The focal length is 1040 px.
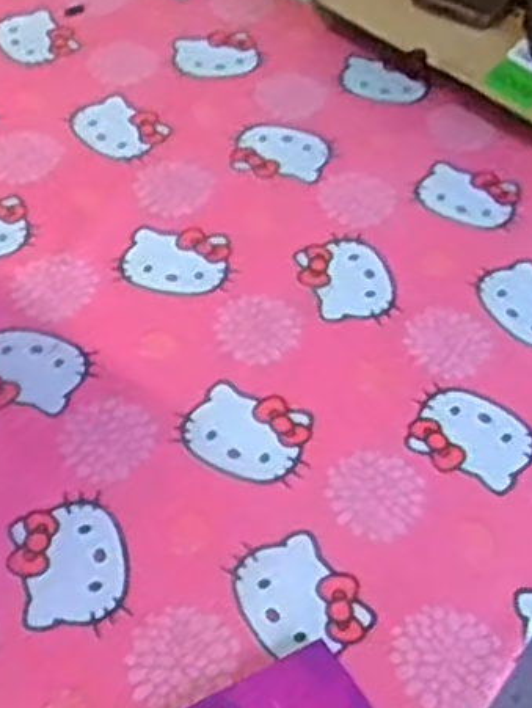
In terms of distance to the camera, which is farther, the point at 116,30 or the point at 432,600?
the point at 116,30

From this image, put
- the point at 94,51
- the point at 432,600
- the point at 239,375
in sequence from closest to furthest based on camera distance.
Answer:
the point at 432,600, the point at 239,375, the point at 94,51

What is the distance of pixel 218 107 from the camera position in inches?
37.10

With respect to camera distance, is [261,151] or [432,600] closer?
[432,600]

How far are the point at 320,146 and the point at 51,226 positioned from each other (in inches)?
9.75

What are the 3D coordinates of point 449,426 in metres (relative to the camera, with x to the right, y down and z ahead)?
(0.125, 0.050, 0.737)

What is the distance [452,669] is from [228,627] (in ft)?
0.433

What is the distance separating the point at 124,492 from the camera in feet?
2.173

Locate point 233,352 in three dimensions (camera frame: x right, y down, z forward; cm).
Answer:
(-2.5, -0.1, 75.4)

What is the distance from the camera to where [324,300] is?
0.802 m

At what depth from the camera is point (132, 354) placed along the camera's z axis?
73.8 cm

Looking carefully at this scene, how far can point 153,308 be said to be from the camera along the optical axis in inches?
30.32

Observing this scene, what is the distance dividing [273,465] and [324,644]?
128 millimetres

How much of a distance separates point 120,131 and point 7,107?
0.339 ft

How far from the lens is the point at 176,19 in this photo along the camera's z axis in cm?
101.9

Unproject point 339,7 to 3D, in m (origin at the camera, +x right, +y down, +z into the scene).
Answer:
(0.066, -0.322, 0.987)

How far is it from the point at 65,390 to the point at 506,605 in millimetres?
317

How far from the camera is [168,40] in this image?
99.2cm

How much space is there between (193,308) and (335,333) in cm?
10.6

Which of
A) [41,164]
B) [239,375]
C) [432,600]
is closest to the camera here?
[432,600]

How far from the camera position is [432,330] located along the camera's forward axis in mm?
798

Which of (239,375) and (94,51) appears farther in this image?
(94,51)

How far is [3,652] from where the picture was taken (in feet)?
1.921
